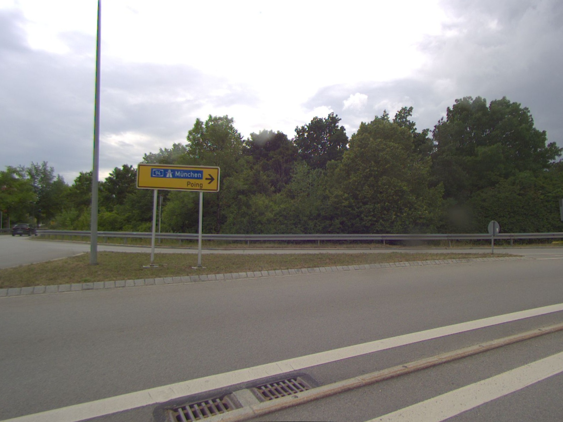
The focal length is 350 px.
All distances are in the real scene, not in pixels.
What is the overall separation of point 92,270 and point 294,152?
125ft

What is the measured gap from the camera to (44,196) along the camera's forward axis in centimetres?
6397

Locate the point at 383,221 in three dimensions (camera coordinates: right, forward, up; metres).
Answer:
(6.29, 21.20, -0.62)

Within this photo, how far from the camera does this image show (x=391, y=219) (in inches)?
832

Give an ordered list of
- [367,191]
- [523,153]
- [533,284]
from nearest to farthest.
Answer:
[533,284]
[367,191]
[523,153]

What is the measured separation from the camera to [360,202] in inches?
897

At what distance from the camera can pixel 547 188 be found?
25.9m

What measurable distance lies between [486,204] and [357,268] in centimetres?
2193

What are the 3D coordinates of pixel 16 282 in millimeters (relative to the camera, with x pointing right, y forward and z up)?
(-4957, 6730, -1287)

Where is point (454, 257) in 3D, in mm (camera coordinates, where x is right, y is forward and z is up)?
(5795, 11296, -1504)

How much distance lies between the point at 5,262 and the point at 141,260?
12.5ft

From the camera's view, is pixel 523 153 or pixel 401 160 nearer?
pixel 401 160

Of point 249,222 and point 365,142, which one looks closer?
point 249,222

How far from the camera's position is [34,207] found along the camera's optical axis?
62.6 metres

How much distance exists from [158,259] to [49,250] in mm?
6973

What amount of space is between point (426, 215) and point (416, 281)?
14837 mm

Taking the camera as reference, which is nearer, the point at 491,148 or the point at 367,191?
the point at 367,191

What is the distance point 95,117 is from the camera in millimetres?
9886

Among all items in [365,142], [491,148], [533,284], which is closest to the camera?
[533,284]

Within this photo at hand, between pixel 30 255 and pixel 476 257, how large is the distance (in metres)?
15.8

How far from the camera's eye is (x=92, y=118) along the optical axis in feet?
32.2

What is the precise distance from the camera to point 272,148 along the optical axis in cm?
4708

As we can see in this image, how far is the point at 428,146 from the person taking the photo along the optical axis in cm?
2990
